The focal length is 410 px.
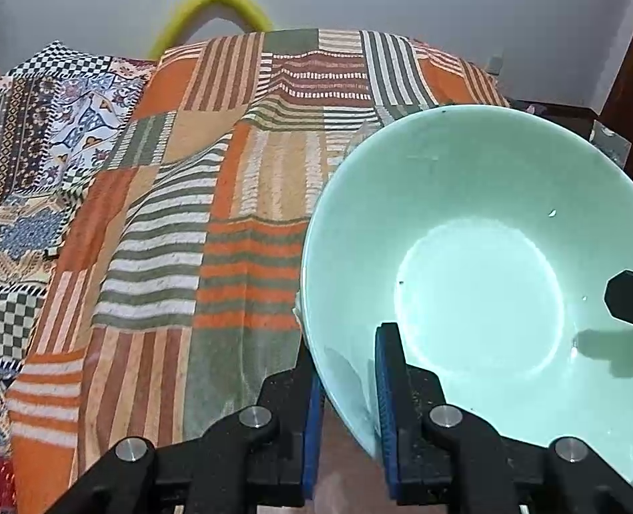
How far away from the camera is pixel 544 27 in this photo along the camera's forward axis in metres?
1.543

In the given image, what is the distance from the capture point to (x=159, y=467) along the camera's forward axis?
0.222ft

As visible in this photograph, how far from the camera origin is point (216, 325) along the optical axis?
0.310 meters

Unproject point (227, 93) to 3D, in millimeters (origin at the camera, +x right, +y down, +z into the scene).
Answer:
(-153, -272, 640)

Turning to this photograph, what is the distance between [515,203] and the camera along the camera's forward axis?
15.7 centimetres

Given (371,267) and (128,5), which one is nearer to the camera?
(371,267)

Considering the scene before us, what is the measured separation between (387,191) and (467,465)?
98mm

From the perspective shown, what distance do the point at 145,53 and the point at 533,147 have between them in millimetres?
1566

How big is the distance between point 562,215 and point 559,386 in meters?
0.072

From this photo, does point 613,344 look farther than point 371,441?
Yes

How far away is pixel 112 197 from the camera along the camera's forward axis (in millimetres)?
487

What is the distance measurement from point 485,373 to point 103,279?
348 millimetres

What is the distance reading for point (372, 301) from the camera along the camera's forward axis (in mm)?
140

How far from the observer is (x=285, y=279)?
34.3 cm

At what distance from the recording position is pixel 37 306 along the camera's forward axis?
0.466 metres

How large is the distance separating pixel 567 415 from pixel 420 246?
0.090 m

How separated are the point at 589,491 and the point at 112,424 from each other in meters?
0.285

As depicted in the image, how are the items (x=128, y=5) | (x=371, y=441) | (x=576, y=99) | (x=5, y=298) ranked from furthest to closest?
(x=576, y=99)
(x=128, y=5)
(x=5, y=298)
(x=371, y=441)

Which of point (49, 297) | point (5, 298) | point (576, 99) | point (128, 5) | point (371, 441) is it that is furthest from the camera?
point (576, 99)

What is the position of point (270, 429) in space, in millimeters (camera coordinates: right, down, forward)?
(-10, 35, 77)

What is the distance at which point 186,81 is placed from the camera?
2.163 feet

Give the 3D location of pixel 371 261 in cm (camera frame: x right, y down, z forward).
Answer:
(1.9, 0.1, 14.1)
